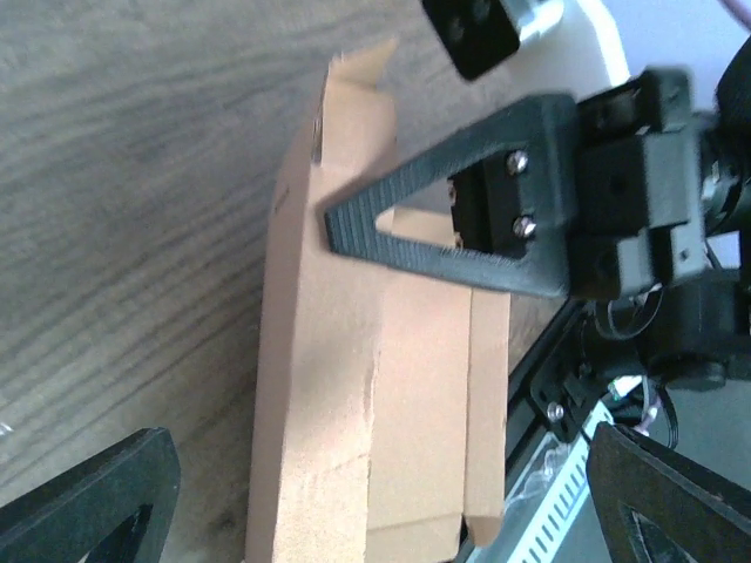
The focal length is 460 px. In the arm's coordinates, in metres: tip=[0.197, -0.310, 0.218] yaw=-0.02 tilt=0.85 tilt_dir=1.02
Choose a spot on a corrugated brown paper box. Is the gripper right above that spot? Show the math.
Corrugated brown paper box: pixel (340, 454)
Where the gripper would land: (296, 441)
Error right in the picture ≈ 0.014 m
Error up in the picture ≈ -0.004 m
Picture right, in the arm's axes = (cos(yaw), sin(yaw)) = (cos(-0.02), sin(-0.02)) = (1.000, -0.020)
Picture up, in the arm's axes = (-sin(yaw), cos(yaw)) = (0.020, 1.000)
Move = error right * picture right + error up * picture up = 0.014 * (1.000, -0.020) + (-0.004) * (0.020, 1.000) = (0.014, -0.004) m
New position = tip + move = (0.197, -0.310) + (0.014, -0.004) = (0.211, -0.314) m
Distance to move = sqrt(0.014^2 + (-0.004)^2) = 0.015 m
Lined up (within 0.02 m)? 0.015 < 0.02, so yes
